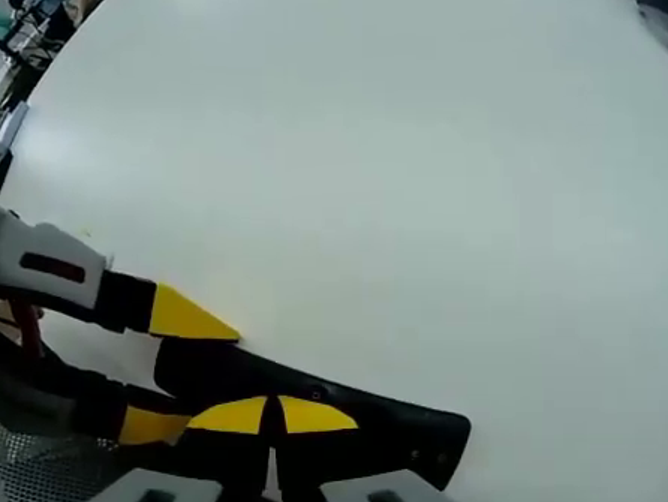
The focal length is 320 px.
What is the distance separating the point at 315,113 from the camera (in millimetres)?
175

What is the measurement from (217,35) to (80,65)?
0.326m

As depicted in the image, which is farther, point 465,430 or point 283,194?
point 283,194

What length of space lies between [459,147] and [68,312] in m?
0.191

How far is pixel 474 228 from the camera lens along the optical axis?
0.139 metres

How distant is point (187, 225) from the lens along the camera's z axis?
171 mm

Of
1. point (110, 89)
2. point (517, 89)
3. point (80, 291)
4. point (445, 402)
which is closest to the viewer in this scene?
point (80, 291)

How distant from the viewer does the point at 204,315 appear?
12.3 cm

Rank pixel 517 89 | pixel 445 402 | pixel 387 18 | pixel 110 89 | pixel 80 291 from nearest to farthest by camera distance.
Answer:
1. pixel 80 291
2. pixel 445 402
3. pixel 517 89
4. pixel 387 18
5. pixel 110 89

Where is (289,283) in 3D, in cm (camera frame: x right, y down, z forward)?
(-2.1, 1.6, 15.0)

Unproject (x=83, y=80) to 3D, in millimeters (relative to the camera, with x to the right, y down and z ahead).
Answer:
(-336, -248, 289)

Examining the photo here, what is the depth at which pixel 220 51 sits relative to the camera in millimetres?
216

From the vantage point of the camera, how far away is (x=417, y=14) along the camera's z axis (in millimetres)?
185

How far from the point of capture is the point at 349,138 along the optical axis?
0.541 ft

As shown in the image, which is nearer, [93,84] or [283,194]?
[283,194]

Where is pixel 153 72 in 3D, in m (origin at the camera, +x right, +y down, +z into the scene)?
(-0.166, -0.177, 0.234)

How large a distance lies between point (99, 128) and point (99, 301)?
248mm

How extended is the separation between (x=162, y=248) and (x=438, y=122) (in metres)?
0.176

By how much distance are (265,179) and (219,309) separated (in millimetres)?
75

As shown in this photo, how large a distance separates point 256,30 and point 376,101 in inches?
5.48

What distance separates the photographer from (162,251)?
0.170 m

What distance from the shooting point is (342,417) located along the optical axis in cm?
9.2

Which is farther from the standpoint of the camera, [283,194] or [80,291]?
[283,194]
